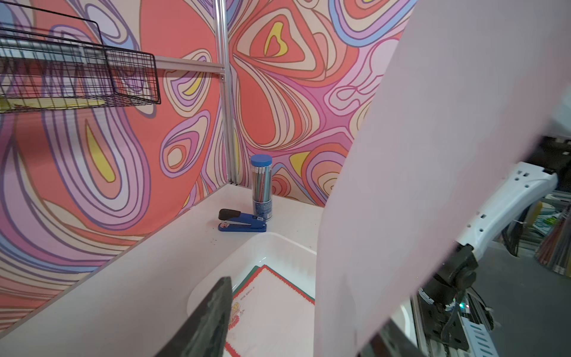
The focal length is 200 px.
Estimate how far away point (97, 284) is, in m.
0.455
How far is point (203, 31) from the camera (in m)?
0.693
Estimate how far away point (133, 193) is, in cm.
58.5
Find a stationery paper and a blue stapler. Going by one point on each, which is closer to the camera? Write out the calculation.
Stationery paper: at (270, 327), depth ≈ 38.2 cm
Blue stapler: at (252, 223), depth ≈ 62.8 cm
Comparison: 38.2 < 62.8
Closer: stationery paper
